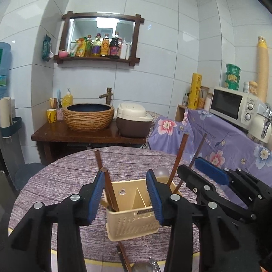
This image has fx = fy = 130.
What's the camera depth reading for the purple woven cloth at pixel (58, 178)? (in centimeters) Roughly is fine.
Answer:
39
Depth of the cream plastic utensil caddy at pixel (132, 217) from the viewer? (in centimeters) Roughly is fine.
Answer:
19
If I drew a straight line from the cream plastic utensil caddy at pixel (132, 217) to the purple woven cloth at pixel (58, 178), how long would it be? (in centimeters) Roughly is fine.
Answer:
34
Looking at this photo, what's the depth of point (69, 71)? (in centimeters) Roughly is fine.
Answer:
94
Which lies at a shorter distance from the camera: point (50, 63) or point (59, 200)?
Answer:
point (59, 200)
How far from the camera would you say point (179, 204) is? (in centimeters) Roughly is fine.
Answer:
7
